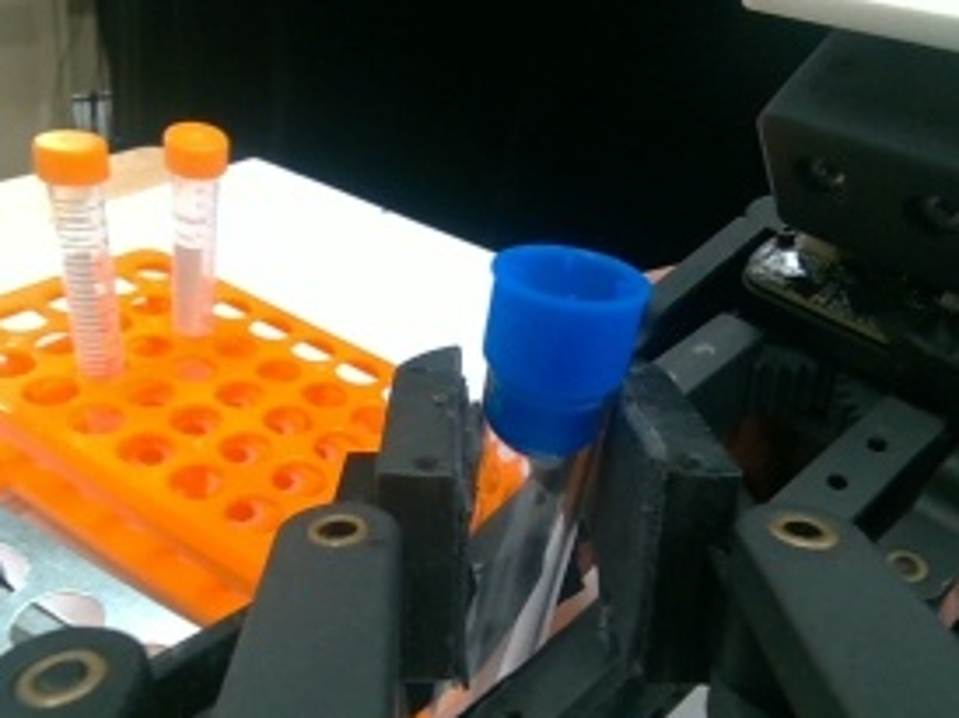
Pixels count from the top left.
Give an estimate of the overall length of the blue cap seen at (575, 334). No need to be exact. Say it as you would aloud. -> Twenty-five millimetres.
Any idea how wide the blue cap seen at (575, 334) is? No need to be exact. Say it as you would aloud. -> Sixteen millimetres.
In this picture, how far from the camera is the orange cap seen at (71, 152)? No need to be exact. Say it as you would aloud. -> Two hundred twenty-eight millimetres.
